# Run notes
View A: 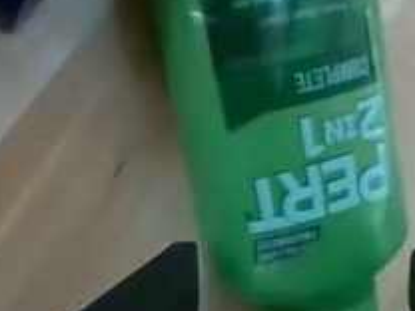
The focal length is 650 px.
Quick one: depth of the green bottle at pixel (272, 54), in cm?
9.5 centimeters
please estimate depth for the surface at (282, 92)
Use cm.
9.7 centimeters
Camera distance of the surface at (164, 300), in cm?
8.3 centimeters
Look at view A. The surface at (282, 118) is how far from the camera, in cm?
9.8 centimeters
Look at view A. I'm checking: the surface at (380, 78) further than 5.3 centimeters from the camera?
yep
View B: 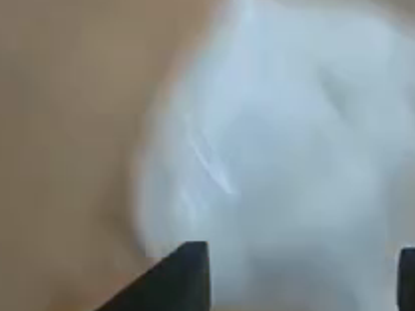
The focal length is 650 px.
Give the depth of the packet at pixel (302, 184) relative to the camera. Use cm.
14.9 centimeters
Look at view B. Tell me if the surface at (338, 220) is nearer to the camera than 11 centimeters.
nope
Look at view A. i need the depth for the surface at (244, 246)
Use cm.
10.3 centimeters
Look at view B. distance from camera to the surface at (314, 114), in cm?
15.2 centimeters
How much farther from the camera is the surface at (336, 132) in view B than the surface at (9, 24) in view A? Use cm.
6.3 centimeters
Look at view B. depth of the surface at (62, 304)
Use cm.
14.2 centimeters
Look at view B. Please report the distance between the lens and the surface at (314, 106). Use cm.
15.2 centimeters
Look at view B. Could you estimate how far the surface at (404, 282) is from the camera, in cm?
10.3 centimeters
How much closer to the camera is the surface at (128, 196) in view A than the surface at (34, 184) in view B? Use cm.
2.6 centimeters
